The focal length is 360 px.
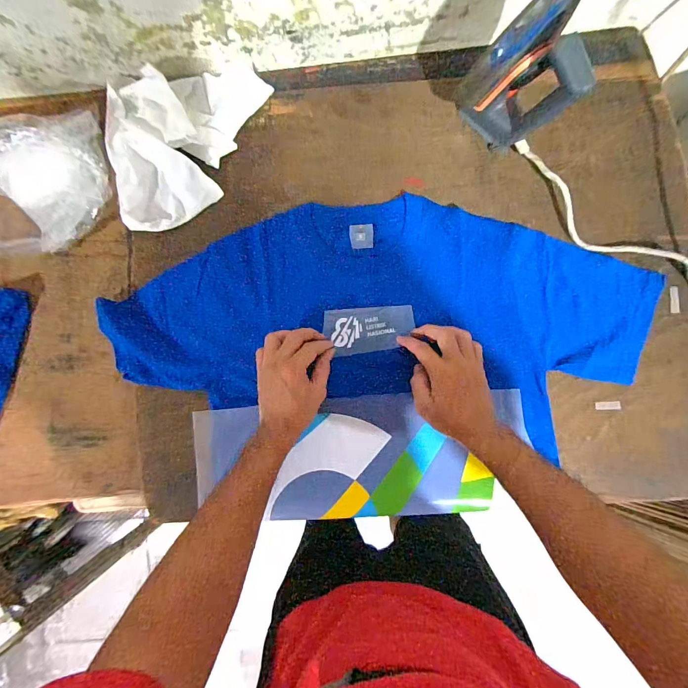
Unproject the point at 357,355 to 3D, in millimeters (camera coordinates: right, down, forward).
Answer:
(18, 15, 504)

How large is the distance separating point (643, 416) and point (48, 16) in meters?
0.908

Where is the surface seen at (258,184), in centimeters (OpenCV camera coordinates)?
(-12.4, -23.1, 52.5)

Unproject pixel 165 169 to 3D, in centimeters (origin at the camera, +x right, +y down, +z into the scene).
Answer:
(-25.2, -24.6, 51.4)

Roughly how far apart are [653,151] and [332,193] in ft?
1.499

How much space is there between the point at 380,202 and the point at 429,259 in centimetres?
10.8

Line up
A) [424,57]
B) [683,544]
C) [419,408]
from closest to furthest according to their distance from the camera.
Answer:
[419,408] → [424,57] → [683,544]

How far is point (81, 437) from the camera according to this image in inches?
20.12

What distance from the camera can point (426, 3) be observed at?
478mm

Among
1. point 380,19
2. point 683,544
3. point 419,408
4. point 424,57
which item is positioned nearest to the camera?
point 419,408

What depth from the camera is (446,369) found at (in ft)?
1.437

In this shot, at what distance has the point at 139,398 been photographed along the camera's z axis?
0.505 meters

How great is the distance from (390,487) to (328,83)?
58.6 cm

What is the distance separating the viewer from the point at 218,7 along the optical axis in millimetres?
459

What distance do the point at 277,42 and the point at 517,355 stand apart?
54.8 cm

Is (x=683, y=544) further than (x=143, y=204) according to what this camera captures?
Yes

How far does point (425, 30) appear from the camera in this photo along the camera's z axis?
0.517 metres

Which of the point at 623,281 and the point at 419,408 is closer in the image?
the point at 419,408

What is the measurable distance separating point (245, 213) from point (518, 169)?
394 millimetres

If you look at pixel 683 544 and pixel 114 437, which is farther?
pixel 683 544

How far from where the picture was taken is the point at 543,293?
497mm

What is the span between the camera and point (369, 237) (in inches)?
20.11

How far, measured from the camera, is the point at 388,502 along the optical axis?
47.7cm
